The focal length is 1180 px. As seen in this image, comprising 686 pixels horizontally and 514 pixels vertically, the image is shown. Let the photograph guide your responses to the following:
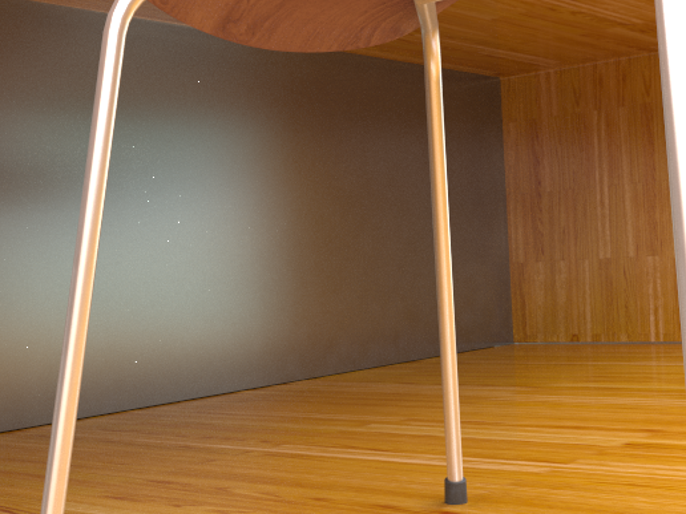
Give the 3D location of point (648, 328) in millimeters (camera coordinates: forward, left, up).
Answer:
(2324, -591, -141)

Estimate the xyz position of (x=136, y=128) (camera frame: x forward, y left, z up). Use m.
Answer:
(1.68, 0.30, 0.18)

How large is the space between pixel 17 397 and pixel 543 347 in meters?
1.20

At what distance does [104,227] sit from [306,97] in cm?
51

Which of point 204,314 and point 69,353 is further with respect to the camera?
point 204,314

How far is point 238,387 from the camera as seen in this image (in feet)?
5.98

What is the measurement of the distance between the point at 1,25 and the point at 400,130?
0.89m

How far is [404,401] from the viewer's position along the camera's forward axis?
62.4 inches

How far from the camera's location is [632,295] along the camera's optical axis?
7.69 feet

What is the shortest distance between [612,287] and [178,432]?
4.02ft

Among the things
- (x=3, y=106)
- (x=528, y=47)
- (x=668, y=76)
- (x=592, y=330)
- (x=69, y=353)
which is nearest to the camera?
(x=668, y=76)

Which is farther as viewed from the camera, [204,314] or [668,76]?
[204,314]

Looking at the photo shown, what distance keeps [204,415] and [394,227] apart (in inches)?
28.9

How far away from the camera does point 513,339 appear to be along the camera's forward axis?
8.21 ft

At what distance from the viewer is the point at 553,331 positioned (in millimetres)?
2447

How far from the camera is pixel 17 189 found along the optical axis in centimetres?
151

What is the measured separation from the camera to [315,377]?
1.98m

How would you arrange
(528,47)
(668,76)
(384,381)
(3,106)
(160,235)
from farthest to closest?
1. (528,47)
2. (384,381)
3. (160,235)
4. (3,106)
5. (668,76)

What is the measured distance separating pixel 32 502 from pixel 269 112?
103 cm

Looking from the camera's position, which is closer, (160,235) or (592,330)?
(160,235)

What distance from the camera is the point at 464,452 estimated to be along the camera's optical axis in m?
1.15

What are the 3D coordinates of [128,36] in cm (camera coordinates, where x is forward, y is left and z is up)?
(168, 31, 31)

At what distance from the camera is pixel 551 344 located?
243 centimetres
